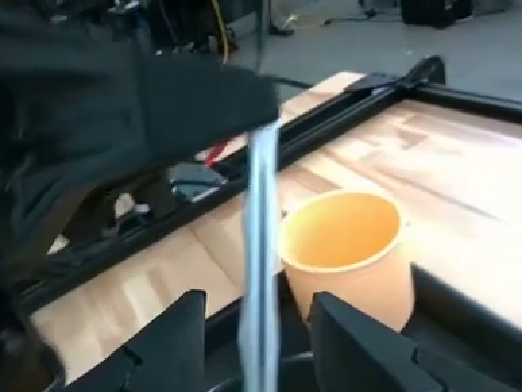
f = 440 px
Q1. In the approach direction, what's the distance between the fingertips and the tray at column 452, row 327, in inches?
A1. 6.6 in

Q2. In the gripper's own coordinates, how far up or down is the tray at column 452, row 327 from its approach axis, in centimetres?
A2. 10.8 cm down

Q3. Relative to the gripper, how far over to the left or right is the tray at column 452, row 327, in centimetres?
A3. 14.7 cm right

